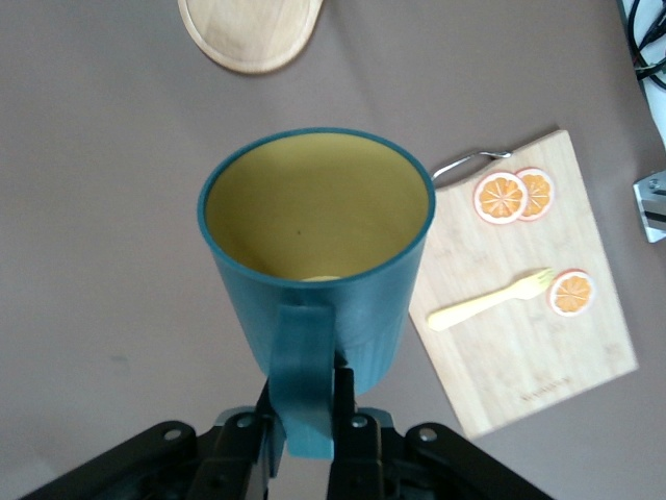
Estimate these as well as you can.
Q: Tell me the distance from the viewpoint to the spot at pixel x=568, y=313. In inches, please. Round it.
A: 19 in from the camera.
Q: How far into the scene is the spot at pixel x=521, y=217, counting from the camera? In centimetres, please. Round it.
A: That's 45 cm.
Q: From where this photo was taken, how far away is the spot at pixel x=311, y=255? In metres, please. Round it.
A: Approximately 0.20 m.
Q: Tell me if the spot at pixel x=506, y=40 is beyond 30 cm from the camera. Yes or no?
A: Yes
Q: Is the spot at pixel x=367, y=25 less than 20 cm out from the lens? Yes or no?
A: No
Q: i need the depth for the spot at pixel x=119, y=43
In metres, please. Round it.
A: Depth: 0.40 m.
